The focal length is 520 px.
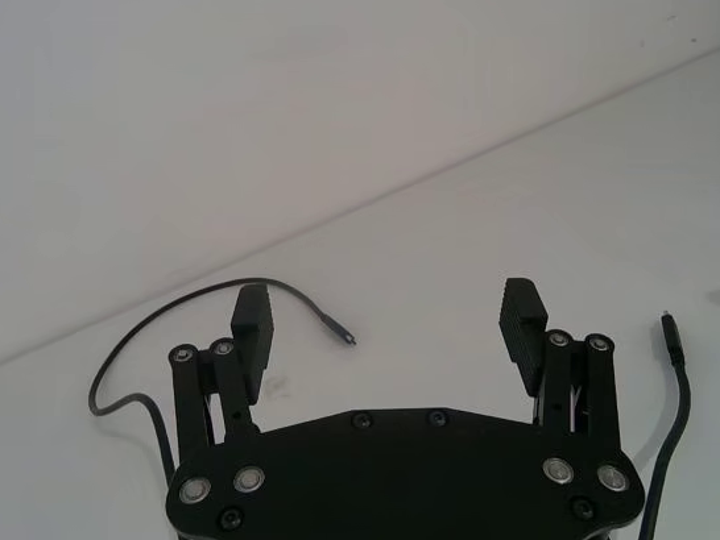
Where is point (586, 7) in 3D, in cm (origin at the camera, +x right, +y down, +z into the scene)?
(28.1, -32.7, 63.3)

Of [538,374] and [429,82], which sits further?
[429,82]

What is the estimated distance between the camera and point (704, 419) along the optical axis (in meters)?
0.291

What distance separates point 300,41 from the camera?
0.507m

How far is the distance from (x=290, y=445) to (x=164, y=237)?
450 mm

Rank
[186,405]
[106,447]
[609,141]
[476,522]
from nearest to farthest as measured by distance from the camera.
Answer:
[476,522]
[186,405]
[106,447]
[609,141]

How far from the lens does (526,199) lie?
53.0 cm

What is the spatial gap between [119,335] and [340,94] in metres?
0.335

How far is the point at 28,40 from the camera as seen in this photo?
415 millimetres

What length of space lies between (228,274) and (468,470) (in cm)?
48.4

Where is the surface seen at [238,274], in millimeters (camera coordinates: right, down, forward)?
(-130, 5, 557)

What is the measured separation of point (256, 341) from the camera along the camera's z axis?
15.7 centimetres

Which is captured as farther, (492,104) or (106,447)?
(492,104)

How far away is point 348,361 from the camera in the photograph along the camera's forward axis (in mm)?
422

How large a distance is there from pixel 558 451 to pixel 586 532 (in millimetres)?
18

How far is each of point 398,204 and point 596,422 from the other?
1.606 ft

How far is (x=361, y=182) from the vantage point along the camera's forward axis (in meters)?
0.597

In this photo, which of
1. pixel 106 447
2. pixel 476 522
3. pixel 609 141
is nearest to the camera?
pixel 476 522

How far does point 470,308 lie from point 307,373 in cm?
14.4

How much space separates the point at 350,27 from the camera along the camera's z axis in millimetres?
523

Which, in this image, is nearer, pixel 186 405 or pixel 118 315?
pixel 186 405

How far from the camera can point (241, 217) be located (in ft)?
1.793

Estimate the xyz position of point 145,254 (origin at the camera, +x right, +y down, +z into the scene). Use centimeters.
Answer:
(-21.2, -1.5, 51.6)
